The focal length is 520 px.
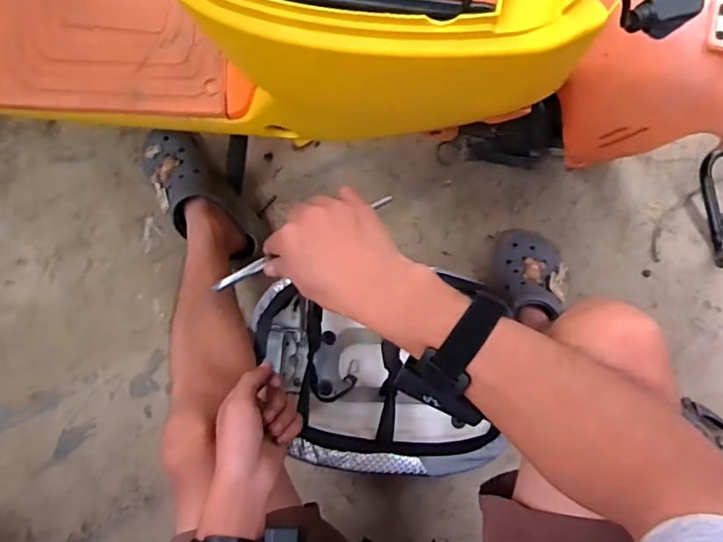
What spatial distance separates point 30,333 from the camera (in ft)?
2.489

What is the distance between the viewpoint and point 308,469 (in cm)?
72.3

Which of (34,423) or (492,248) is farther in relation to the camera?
(492,248)

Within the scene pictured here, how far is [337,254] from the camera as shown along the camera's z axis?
0.353 meters

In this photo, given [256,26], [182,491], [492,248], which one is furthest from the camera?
[492,248]

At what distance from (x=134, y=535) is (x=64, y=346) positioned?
0.286 metres

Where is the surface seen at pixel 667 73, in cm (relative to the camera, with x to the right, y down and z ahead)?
(31.2, -20.0, 51.5)

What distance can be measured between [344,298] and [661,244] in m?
0.678

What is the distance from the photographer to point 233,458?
17.93 inches

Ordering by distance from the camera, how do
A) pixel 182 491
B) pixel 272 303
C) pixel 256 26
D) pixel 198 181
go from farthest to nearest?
pixel 198 181
pixel 272 303
pixel 182 491
pixel 256 26

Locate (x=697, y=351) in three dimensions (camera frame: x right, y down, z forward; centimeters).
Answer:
(51.2, 12.3, 76.0)

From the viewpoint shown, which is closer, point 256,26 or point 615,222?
point 256,26

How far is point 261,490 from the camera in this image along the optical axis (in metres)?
0.463

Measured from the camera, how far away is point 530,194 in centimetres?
86.7

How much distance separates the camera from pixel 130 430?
2.419 feet

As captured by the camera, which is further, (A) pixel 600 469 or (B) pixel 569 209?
(B) pixel 569 209

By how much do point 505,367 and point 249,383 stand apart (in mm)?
264

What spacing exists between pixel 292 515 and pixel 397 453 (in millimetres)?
159

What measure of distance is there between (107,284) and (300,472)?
0.407 metres

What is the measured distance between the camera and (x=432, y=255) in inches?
32.48

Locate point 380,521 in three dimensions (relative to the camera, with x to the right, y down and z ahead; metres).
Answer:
(0.027, 0.349, 0.710)

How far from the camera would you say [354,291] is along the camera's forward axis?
345mm

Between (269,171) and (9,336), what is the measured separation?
0.446 meters
